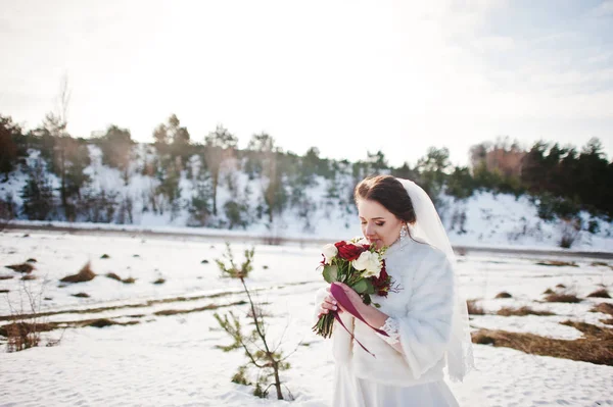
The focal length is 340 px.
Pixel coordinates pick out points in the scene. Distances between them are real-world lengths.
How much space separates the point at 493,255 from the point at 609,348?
1164 cm

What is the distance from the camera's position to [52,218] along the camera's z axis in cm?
2397

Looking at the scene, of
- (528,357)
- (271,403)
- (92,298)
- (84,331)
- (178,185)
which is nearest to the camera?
(271,403)

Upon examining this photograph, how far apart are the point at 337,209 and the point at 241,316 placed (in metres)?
20.8

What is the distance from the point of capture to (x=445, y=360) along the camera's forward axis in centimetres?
212

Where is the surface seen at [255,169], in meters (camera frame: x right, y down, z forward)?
(-4.71, -3.14, 31.98)

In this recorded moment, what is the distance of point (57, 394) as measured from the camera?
13.0 feet

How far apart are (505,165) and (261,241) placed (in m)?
31.6

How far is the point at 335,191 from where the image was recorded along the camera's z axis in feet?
97.5

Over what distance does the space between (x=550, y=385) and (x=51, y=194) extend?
1156 inches

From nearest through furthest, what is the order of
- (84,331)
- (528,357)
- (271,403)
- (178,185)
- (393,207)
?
(393,207), (271,403), (528,357), (84,331), (178,185)

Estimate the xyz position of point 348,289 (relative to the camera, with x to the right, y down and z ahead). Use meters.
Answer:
(0.22, 0.45, 1.79)

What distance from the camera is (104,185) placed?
2814 centimetres

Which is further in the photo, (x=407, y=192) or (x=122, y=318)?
(x=122, y=318)

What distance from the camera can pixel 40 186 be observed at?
80.8 feet

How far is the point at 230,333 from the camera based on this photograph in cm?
375

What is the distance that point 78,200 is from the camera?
25156 millimetres

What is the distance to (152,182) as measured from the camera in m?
29.4

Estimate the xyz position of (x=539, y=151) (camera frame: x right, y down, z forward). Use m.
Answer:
(21.44, -4.78, 31.55)

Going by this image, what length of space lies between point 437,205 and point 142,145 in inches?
1098

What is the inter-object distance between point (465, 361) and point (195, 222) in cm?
2479

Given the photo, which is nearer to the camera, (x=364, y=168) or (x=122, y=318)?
(x=122, y=318)

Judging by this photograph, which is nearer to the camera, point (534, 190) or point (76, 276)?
point (76, 276)
